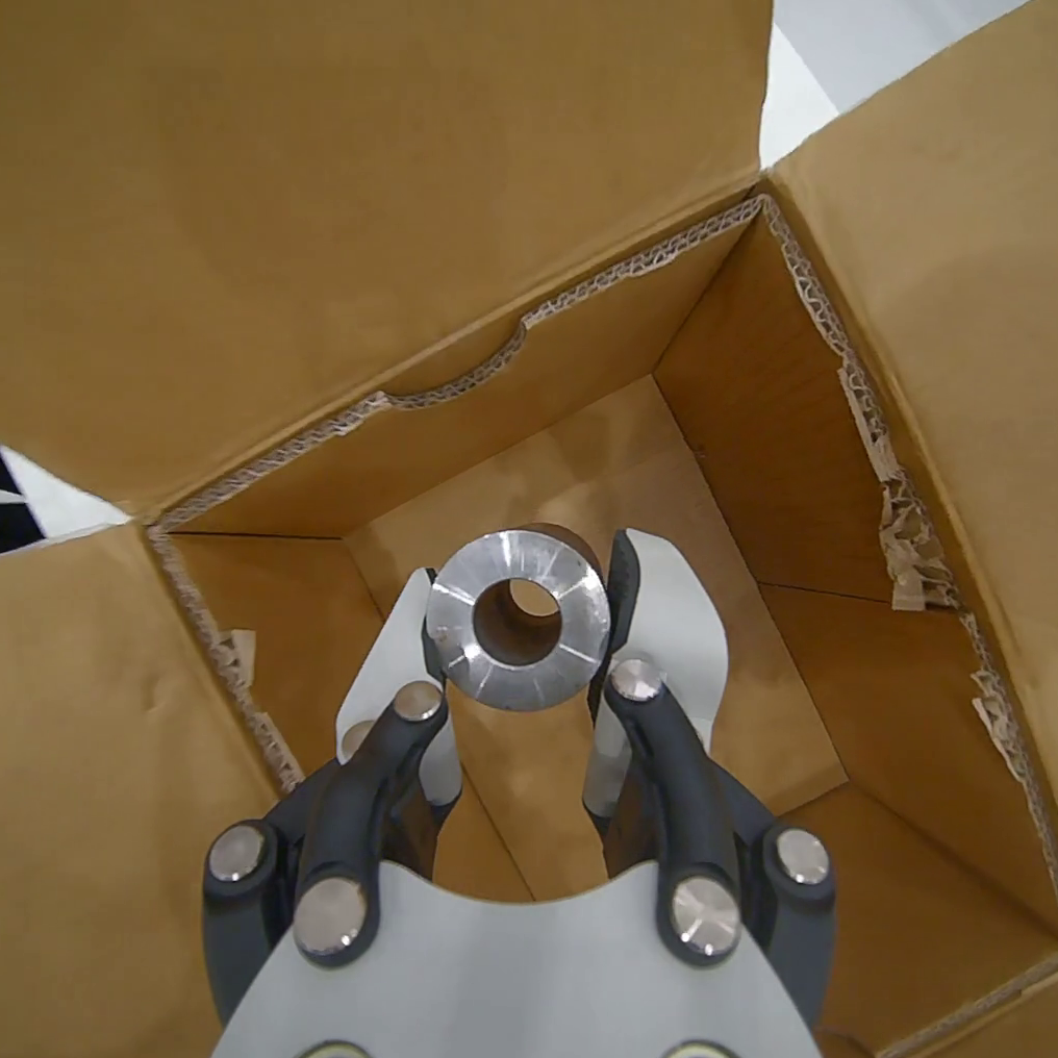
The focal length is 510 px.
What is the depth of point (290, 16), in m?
0.083
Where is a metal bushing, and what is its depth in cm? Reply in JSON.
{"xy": [465, 656], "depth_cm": 10.3}
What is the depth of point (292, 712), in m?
0.182
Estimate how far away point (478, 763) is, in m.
0.315
